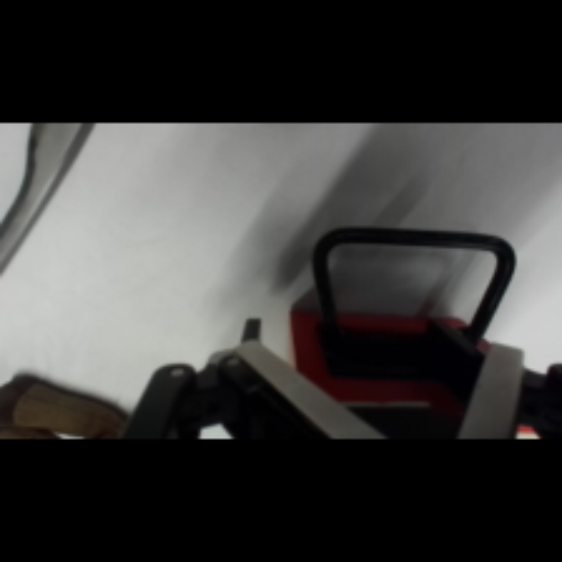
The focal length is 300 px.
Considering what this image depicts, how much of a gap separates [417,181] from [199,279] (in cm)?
14.2

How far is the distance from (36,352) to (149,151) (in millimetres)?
165

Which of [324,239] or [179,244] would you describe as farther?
[179,244]

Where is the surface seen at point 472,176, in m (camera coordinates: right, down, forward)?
(0.107, -0.061, 0.171)

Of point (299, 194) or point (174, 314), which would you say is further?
point (174, 314)

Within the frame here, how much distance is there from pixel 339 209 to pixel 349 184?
0.58 inches

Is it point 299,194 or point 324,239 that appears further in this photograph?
point 299,194

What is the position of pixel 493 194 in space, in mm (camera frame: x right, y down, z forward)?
(122, -52, 175)

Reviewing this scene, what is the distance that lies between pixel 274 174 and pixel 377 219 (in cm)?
6.6

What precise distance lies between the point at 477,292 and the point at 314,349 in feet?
0.415

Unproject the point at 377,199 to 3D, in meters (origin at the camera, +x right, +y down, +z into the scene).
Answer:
(0.055, -0.049, 0.175)

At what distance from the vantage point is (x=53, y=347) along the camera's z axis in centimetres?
21.2

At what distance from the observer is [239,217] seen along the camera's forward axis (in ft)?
0.581

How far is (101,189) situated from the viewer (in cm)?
16.8

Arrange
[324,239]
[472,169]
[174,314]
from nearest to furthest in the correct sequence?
[324,239] → [472,169] → [174,314]

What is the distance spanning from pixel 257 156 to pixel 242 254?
5.7cm

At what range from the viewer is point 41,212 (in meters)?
0.172

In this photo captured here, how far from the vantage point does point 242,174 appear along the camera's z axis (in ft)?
0.548

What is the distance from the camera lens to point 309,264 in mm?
191

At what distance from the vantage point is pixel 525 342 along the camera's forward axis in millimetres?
221

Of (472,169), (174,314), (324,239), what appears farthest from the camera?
(174,314)

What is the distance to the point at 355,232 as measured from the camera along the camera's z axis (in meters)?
0.145

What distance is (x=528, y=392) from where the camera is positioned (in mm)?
101
